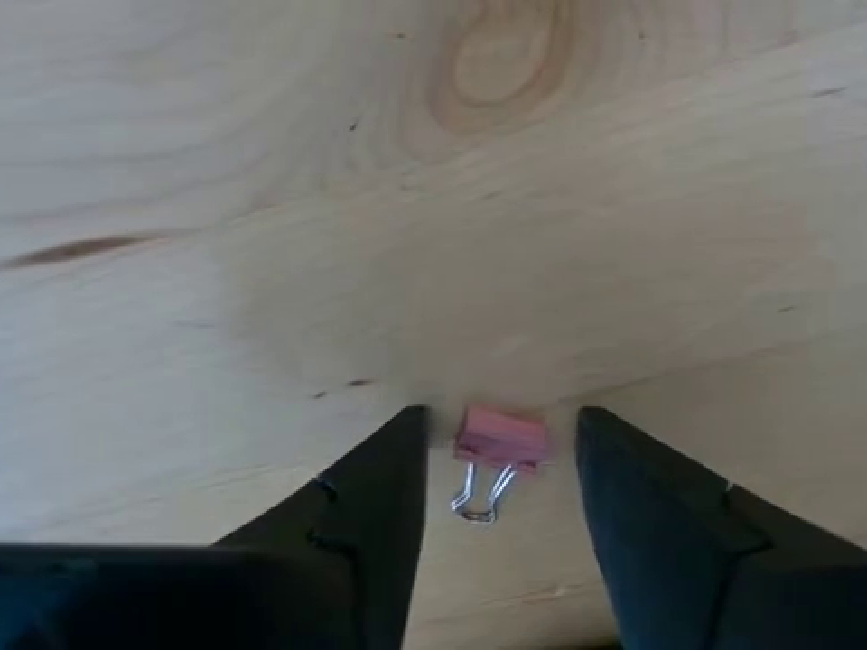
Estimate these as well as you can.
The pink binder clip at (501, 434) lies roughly 0.007 meters from the fingertips.
